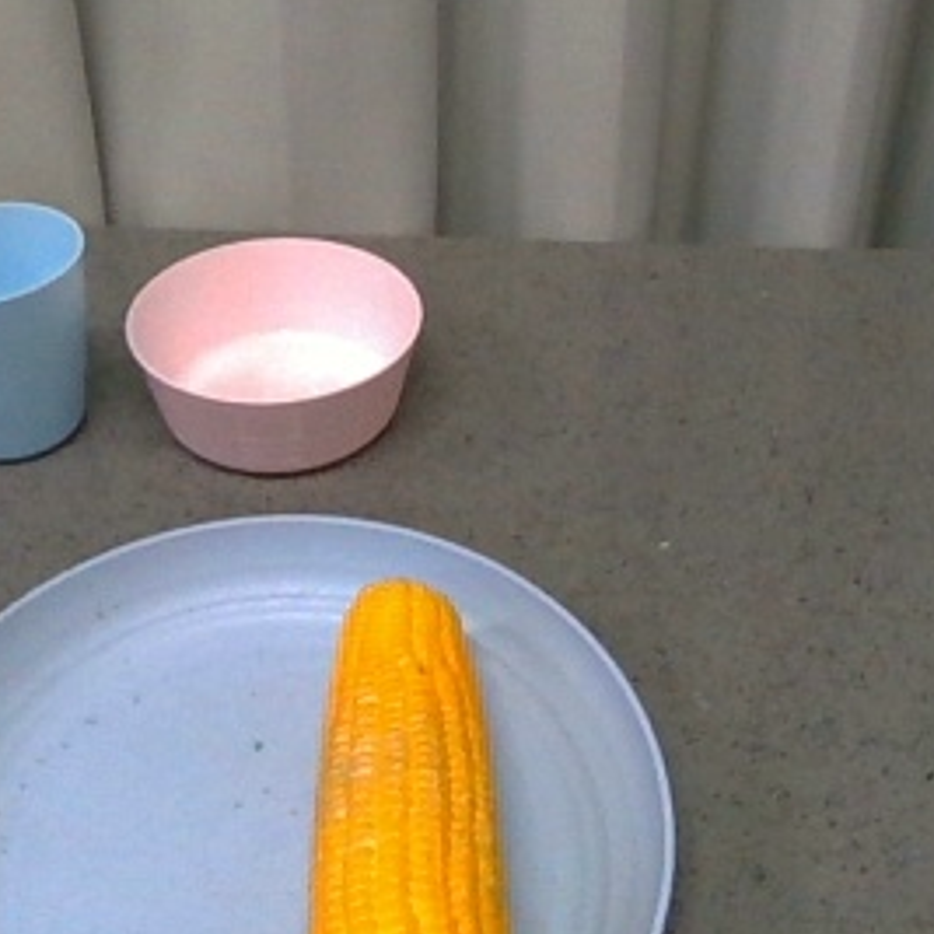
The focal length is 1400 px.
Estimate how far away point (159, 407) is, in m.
0.560
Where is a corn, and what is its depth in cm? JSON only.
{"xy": [407, 830], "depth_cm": 35.1}
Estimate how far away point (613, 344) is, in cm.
62.6
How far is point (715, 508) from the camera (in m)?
0.527
